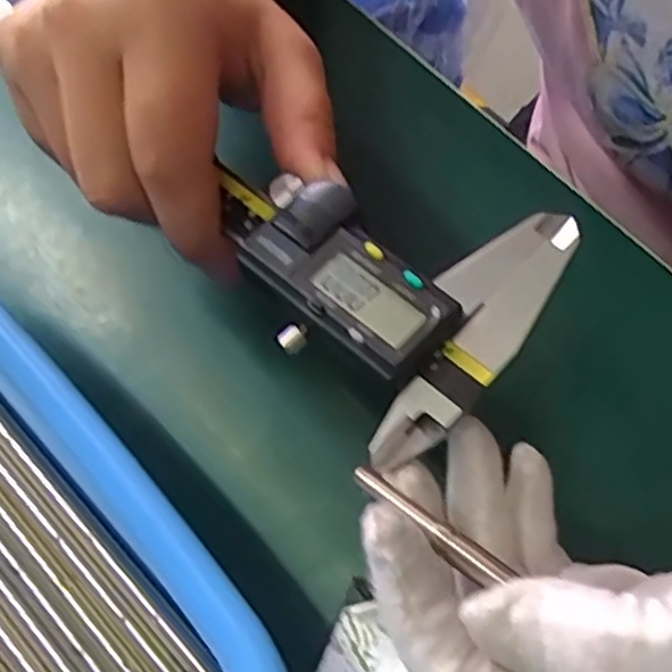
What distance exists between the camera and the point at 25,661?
0.752ft

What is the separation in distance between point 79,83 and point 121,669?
0.170 meters

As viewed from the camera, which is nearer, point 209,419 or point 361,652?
point 361,652

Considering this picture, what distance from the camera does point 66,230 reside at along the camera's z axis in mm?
312

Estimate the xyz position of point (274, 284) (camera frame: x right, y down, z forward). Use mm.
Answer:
(-15, -12, 194)

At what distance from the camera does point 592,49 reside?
0.243 meters

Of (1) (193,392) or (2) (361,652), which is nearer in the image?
(2) (361,652)

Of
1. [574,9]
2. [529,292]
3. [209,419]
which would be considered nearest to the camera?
[529,292]

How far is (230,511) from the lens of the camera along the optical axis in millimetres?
250

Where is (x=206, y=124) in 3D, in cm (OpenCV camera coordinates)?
(-3.3, -5.5, 20.9)

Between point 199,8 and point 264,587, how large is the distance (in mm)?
171

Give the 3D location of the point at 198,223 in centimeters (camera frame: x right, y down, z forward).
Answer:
(-3.7, -3.0, 21.3)

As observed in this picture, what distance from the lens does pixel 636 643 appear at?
12.5cm

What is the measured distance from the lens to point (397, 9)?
29.75 inches

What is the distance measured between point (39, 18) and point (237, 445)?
13.7 centimetres

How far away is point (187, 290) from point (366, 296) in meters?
0.119

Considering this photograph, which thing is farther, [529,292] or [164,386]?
[164,386]

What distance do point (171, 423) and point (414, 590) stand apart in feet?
0.465

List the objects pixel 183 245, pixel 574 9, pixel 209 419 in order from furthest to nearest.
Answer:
pixel 209 419 > pixel 574 9 > pixel 183 245

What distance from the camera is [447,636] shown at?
15.1cm

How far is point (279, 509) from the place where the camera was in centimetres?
25.0

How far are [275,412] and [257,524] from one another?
0.042 meters

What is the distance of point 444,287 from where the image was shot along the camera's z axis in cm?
19.5
